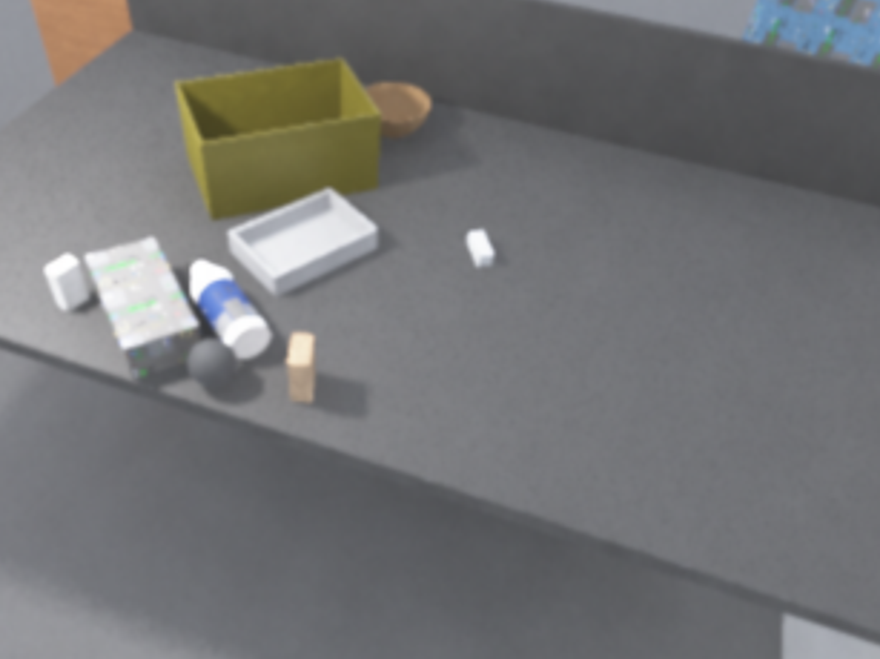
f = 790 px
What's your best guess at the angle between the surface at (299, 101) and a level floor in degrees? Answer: 90
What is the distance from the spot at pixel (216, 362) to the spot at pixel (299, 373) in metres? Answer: 0.105
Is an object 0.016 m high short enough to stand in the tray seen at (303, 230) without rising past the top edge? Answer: yes
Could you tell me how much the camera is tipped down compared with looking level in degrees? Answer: 46
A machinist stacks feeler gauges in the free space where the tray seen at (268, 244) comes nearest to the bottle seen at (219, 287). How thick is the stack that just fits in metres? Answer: 0.046
